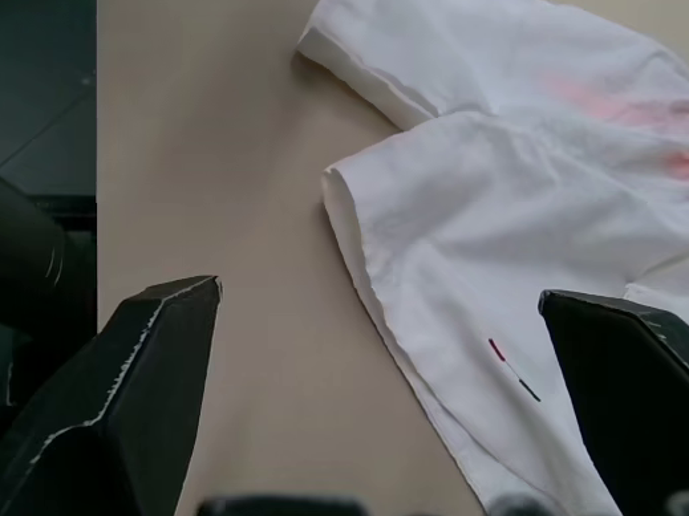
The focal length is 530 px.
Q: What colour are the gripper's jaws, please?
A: The gripper's jaws are black.
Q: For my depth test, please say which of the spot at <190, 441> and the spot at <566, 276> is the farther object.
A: spot at <566, 276>
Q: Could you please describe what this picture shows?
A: A piece of white fabric, possibly a garment, with pinkish-red marks lies on a beige surface between the dark jaws of a gripper.
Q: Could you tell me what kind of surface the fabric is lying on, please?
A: A plain, beige tabletop-like surface
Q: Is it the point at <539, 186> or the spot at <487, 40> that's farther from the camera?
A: spot at <487, 40>
